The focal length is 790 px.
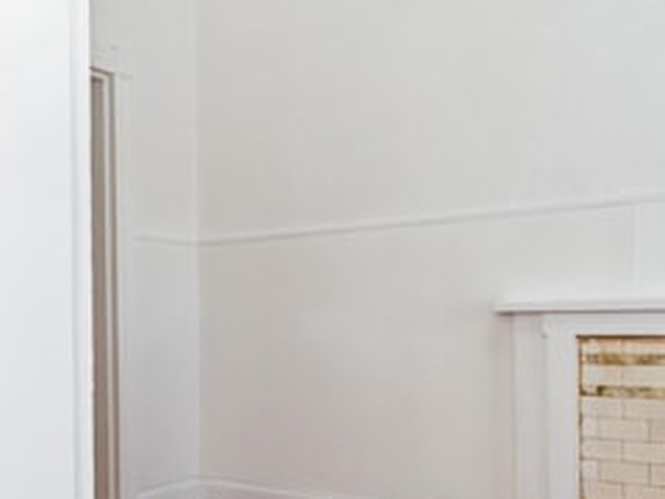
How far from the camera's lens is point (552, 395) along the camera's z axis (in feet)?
10.1

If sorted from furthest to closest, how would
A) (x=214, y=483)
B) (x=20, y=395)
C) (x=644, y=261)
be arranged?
(x=214, y=483)
(x=644, y=261)
(x=20, y=395)

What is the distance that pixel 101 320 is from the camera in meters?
3.35

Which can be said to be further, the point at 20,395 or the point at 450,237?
the point at 450,237

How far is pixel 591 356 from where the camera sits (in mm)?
3081

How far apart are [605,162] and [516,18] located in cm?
64

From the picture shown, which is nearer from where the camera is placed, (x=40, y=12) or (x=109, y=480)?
(x=40, y=12)

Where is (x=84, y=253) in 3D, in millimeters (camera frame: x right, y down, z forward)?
(-315, 3, 975)

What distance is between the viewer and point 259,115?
12.5 feet

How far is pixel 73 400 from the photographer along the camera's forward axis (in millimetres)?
921

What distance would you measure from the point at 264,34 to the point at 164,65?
1.57ft

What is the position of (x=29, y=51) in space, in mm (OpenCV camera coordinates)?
(-357, -236, 906)

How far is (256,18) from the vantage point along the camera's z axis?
12.6ft

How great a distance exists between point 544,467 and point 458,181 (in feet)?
3.68

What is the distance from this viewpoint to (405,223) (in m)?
3.47

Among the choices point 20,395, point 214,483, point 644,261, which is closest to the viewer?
point 20,395

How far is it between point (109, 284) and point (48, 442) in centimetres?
258

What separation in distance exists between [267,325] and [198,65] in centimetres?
135

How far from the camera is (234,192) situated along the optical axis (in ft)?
12.6

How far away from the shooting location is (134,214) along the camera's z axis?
353 cm

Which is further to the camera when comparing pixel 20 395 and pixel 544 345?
pixel 544 345

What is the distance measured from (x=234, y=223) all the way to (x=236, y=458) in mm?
1116

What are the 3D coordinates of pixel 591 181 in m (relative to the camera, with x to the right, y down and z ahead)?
(0.85, -0.22, 3.21)
